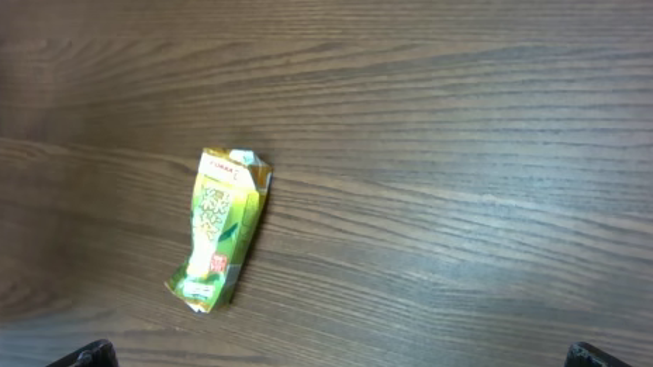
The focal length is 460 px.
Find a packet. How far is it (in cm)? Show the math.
Position in the image: (234, 173)
Endpoints: (195, 311), (241, 150)
Apparent size = sqrt((241 - 195)^2 + (311 - 150)^2) = 167 px
Real size ≈ 14.0 cm
Distance from the camera = focal length * real size / apparent size = 460 * 14.0 / 167 = 38.6 cm
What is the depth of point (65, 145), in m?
0.509
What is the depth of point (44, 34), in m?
0.546
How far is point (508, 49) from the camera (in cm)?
35.7
